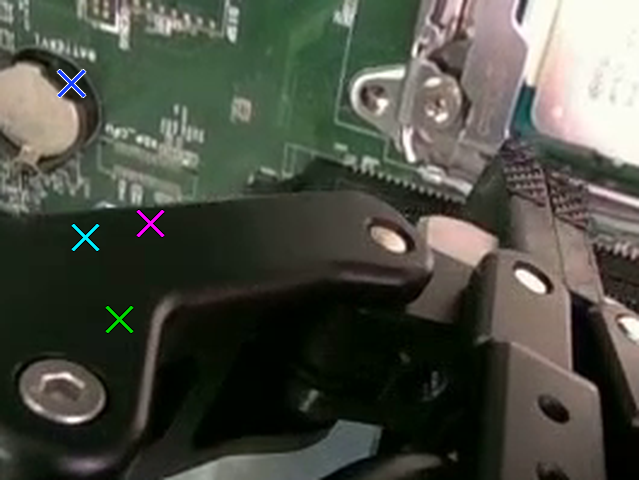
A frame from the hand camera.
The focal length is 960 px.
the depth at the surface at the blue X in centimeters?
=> 19.6 cm.
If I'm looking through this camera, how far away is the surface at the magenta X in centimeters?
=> 9.6 cm.
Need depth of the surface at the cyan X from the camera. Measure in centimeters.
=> 9.1 cm.
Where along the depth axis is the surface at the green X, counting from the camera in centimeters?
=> 8.3 cm.
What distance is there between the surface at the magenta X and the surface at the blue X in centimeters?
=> 10.8 cm.
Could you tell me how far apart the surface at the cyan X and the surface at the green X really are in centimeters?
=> 1.2 cm.
